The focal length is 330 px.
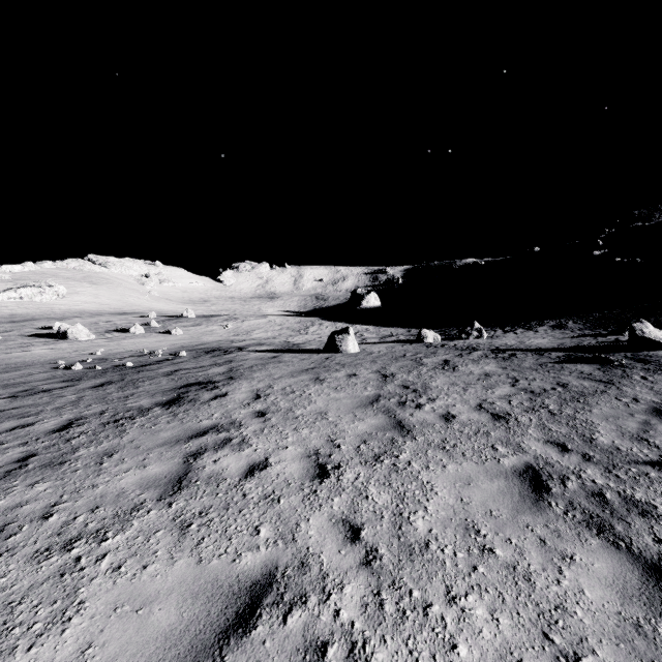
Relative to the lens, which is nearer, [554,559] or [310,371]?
[554,559]

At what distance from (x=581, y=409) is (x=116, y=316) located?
168 feet

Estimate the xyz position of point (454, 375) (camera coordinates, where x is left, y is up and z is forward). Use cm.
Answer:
(-385, -140, 1032)

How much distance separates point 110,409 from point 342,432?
19.4 ft

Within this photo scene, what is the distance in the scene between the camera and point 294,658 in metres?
2.57

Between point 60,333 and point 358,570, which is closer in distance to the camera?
point 358,570

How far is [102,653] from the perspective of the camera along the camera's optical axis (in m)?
2.60

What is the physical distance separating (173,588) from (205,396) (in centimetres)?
613

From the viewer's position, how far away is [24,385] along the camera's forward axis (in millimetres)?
11195

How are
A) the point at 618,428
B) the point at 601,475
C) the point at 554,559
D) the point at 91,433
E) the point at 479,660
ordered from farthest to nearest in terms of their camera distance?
the point at 91,433 → the point at 618,428 → the point at 601,475 → the point at 554,559 → the point at 479,660

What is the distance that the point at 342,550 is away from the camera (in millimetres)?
3604

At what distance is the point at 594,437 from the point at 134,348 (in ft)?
74.2

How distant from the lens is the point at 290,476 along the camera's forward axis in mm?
5031

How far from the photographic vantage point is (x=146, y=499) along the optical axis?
4508 mm

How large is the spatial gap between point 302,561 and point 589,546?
3.13 m

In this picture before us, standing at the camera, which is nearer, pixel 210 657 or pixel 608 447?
pixel 210 657

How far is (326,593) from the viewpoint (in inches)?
122

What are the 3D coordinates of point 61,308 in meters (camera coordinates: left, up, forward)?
(42.20, 3.48, 51.84)

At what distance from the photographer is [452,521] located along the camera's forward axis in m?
4.04

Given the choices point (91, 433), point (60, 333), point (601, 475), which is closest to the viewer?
point (601, 475)

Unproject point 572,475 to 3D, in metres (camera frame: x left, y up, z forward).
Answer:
(-3.57, -2.13, 4.89)

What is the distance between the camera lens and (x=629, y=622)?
9.32 ft

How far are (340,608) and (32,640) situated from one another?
99.6 inches
